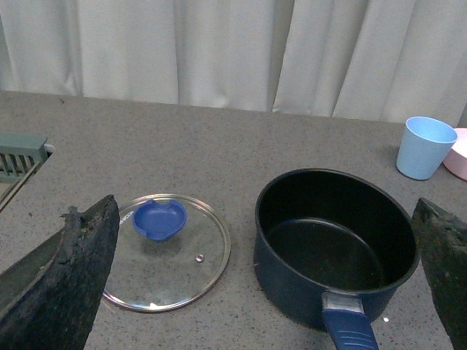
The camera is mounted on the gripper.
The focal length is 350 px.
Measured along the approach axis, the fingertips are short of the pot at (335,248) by 9.1 inches.
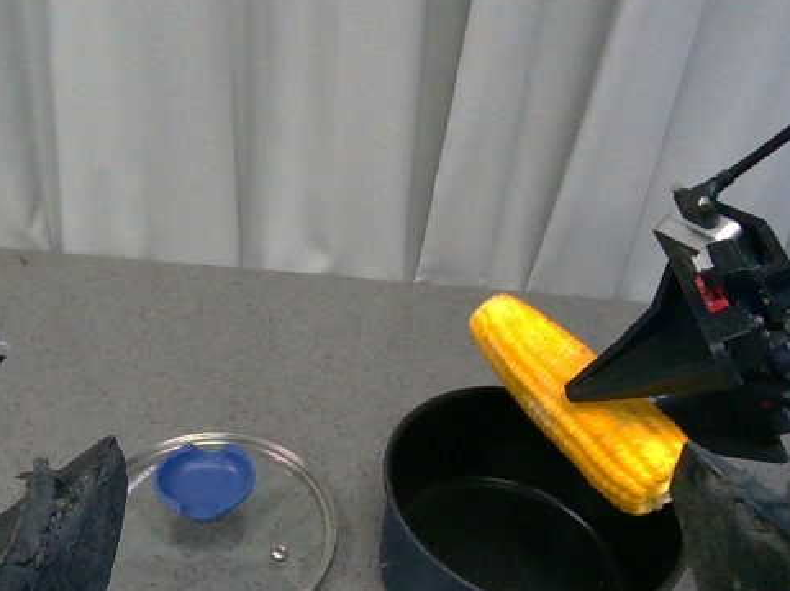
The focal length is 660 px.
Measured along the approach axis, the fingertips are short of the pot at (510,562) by 8.3 inches.
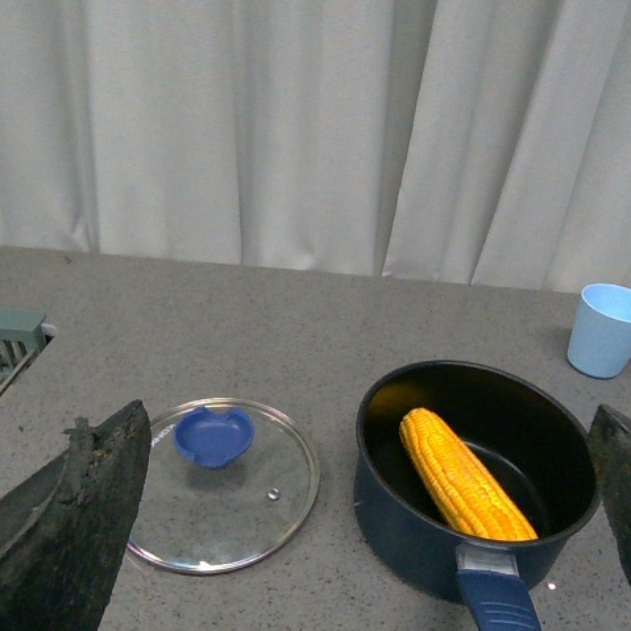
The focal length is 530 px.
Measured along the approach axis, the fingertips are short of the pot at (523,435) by 9.7 inches.
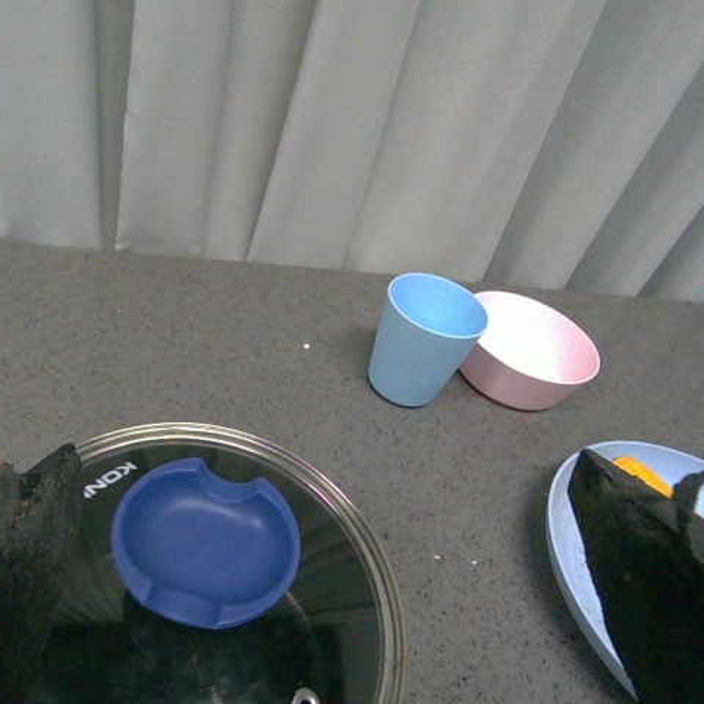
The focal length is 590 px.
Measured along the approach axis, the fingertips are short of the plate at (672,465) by 9.8 inches.
